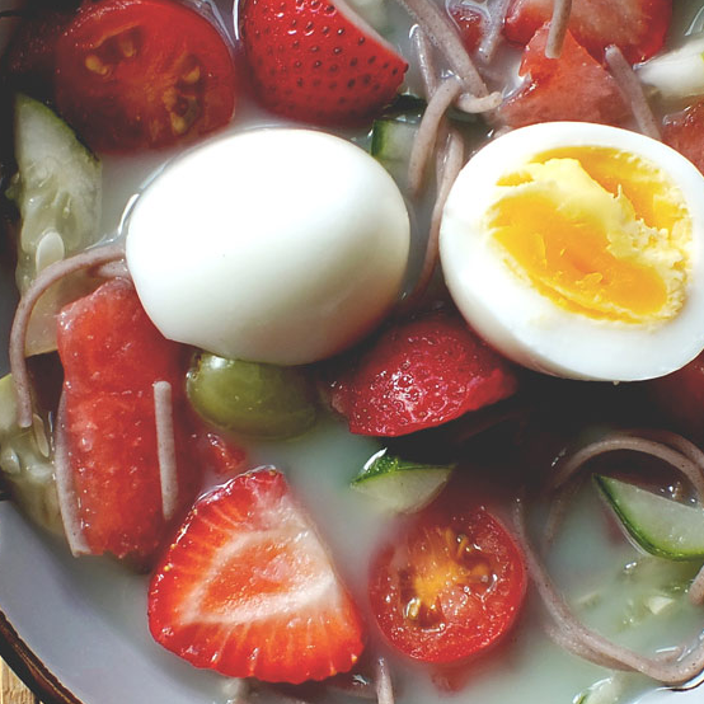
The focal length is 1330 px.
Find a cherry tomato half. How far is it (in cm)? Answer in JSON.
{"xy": [142, 74], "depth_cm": 24.6}
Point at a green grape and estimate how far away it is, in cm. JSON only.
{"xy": [250, 397], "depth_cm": 24.4}
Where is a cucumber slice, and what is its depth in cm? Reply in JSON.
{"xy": [51, 209], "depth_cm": 24.7}
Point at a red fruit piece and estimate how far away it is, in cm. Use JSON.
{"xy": [118, 419], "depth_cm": 24.6}
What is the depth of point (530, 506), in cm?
25.8
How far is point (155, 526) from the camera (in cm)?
25.0
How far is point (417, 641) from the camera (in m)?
0.251
